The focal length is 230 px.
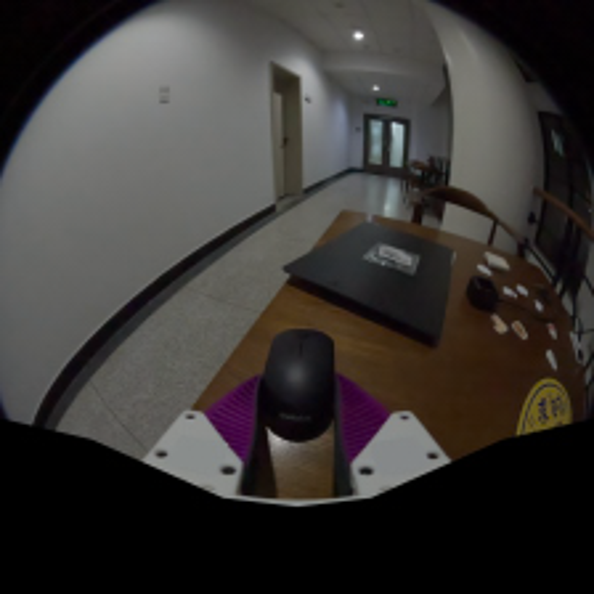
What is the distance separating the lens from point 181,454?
0.211 feet

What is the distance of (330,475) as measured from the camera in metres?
0.15

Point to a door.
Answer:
(285, 133)

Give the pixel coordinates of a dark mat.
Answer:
(399,271)

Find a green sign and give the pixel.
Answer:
(388, 102)

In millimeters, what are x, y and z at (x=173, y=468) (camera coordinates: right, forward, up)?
(-46, 58, -64)

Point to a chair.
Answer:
(457, 202)

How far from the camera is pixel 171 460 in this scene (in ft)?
0.20

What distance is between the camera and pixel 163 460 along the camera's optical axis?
60 millimetres

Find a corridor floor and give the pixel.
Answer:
(200, 306)

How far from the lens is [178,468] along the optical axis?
0.06 meters

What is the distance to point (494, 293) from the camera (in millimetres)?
294

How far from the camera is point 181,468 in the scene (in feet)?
0.19

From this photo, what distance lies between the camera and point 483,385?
0.20 meters

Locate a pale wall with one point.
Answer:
(133, 160)
